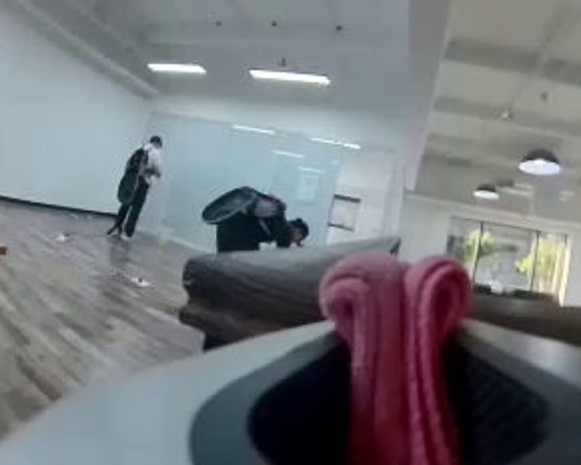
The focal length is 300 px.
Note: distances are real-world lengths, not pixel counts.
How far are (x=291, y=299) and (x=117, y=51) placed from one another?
5796 mm

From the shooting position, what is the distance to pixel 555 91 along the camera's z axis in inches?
115.05

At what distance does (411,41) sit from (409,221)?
18.240 ft

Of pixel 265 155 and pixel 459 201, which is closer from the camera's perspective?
pixel 265 155

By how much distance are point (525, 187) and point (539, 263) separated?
1.866m

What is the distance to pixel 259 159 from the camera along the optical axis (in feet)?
16.451

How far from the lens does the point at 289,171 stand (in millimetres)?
4902

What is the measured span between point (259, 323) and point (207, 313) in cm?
3.7

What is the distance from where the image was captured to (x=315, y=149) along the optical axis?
4798mm

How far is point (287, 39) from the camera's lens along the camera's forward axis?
3.994m

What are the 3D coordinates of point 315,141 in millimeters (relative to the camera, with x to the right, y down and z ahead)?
(370, -1483, 4802)

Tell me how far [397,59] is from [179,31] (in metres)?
3.783

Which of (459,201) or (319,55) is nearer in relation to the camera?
(319,55)

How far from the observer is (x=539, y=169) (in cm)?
274.0

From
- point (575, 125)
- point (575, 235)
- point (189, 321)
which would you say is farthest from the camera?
point (575, 235)

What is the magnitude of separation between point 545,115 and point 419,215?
11.426ft

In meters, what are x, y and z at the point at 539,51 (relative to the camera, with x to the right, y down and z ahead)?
(3.051, -2.256, 2.463)

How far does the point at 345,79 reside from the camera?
461.9 cm

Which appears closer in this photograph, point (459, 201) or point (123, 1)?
point (123, 1)

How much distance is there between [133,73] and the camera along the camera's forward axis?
4.720 metres

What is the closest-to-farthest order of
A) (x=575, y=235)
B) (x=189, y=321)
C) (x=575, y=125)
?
(x=189, y=321) < (x=575, y=125) < (x=575, y=235)

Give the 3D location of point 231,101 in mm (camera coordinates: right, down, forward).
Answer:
(-1151, -2304, 5250)

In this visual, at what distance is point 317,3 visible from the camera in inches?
123.71
